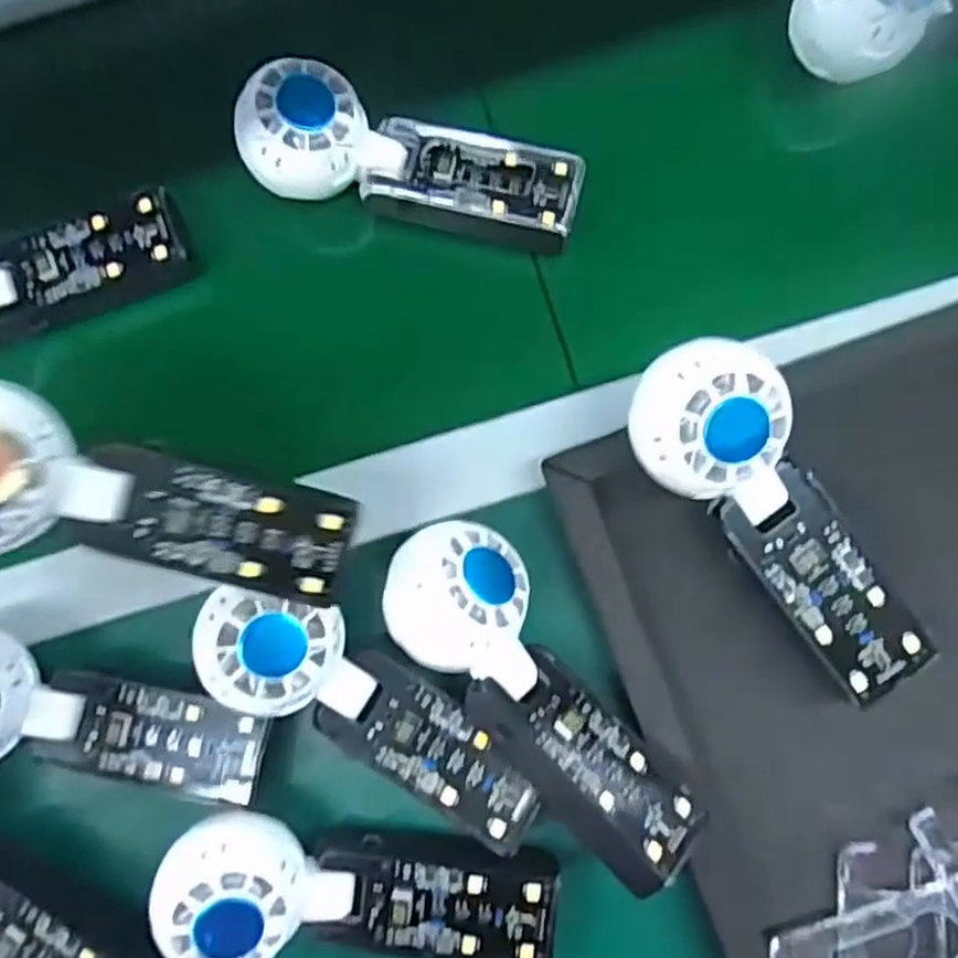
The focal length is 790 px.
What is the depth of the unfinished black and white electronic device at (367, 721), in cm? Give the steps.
Opposite edges: (196, 617), (540, 805)
Real span ≈ 16.8 cm
Apparent span = √((540 - 196)² + (805 - 617)²) = 392 px
Distance from the camera = focal length · real span / apparent span = 790 · 16.8 / 392 = 33.9 cm
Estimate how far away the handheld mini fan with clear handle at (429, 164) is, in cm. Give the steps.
Opposite edges: (234, 113), (579, 199)
Real span ≈ 17.3 cm
Apparent span = √((579 - 234)² + (199 - 113)²) = 356 px
Distance from the camera = focal length · real span / apparent span = 790 · 17.3 / 356 = 38.4 cm
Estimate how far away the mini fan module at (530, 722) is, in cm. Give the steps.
Opposite edges: (403, 542), (689, 852)
Real span ≈ 17.8 cm
Apparent span = √((689 - 403)² + (852 - 542)²) = 422 px
Distance from the camera = focal length · real span / apparent span = 790 · 17.8 / 422 = 33.3 cm
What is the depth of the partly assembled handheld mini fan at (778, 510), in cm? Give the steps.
Opposite edges: (655, 359), (929, 661)
Real span ≈ 17.0 cm
Apparent span = √((929 - 655)² + (661 - 359)²) = 408 px
Distance from the camera = focal length · real span / apparent span = 790 · 17.0 / 408 = 32.9 cm
